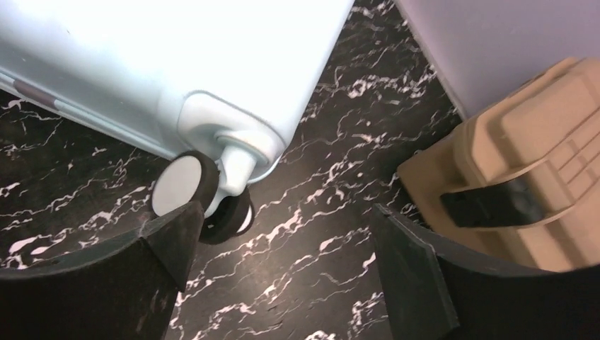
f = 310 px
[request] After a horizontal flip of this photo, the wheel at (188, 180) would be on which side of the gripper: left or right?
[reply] Right
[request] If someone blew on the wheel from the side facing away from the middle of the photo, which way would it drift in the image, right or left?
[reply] Right
